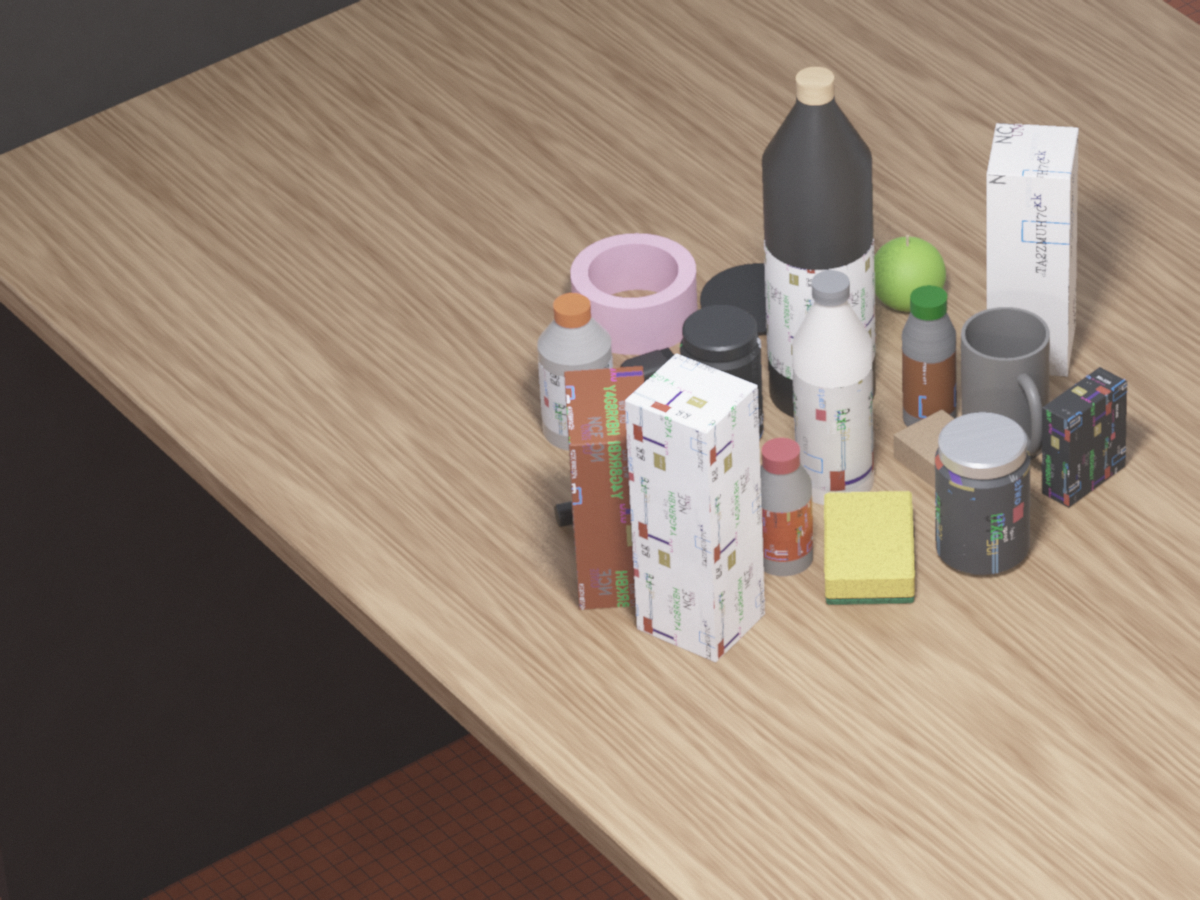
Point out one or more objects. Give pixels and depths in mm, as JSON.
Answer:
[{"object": "bottle", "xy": [814, 221], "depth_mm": 4166}]

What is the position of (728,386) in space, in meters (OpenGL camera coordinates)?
(0.097, 0.048, -3.965)

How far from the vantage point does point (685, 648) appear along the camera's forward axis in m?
4.077

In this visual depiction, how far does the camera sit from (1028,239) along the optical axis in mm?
4244

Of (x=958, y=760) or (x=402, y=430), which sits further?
(x=402, y=430)

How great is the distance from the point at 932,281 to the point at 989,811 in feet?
2.003

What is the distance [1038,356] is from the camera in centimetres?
418.2

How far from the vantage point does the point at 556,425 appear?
4.267m

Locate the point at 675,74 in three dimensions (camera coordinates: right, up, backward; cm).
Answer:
(6.7, 33.5, -469.2)

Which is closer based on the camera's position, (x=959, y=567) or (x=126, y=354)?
(x=959, y=567)

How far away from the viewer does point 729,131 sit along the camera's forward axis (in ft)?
15.157

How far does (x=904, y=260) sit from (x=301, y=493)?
1.780ft

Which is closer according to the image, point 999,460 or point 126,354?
point 999,460

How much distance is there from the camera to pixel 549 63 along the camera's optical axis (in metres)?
4.715

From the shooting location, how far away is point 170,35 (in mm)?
4691

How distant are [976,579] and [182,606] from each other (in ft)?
3.825

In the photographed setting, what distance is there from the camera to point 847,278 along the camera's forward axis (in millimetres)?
4109

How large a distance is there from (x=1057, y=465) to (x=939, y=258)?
28.1cm
